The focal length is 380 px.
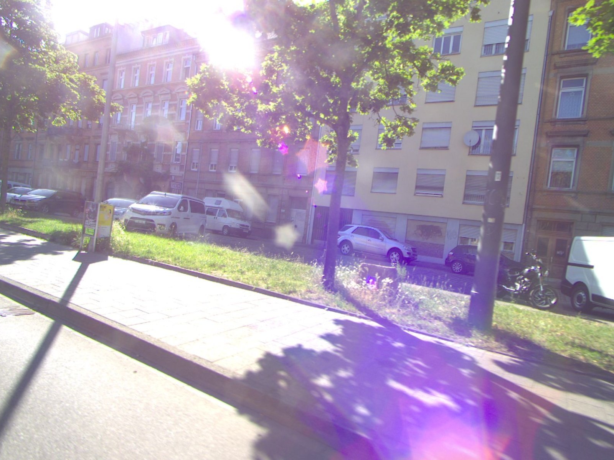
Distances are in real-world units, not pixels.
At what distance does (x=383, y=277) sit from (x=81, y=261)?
6.65 metres

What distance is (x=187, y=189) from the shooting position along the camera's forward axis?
34.8m

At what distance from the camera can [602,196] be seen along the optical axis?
1783 centimetres

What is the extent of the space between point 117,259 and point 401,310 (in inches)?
269

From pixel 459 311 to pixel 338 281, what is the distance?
7.61 ft

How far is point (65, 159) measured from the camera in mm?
44213

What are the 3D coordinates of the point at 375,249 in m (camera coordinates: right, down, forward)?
(3.67, 1.01, 20.16)

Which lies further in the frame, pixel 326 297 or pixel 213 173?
pixel 213 173

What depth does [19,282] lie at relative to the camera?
635 cm

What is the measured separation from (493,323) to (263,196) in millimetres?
25144

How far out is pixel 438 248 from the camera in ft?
72.7

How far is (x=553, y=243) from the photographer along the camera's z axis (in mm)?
19106

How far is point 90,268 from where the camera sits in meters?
7.98

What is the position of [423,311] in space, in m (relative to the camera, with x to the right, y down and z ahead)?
(2.05, 1.38, 6.51)

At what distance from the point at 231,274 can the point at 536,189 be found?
17.9 meters

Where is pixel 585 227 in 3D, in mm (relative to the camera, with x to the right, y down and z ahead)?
(13912, -148, 18126)

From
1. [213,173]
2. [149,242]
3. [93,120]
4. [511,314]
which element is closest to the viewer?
[511,314]

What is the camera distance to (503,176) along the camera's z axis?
5611mm

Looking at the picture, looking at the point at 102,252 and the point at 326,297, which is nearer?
the point at 326,297

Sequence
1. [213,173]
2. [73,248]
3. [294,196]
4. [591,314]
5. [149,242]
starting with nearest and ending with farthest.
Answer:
1. [591,314]
2. [73,248]
3. [149,242]
4. [294,196]
5. [213,173]

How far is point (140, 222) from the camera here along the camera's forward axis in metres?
15.6

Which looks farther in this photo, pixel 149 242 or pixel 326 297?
pixel 149 242

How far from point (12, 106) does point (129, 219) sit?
21.6 feet
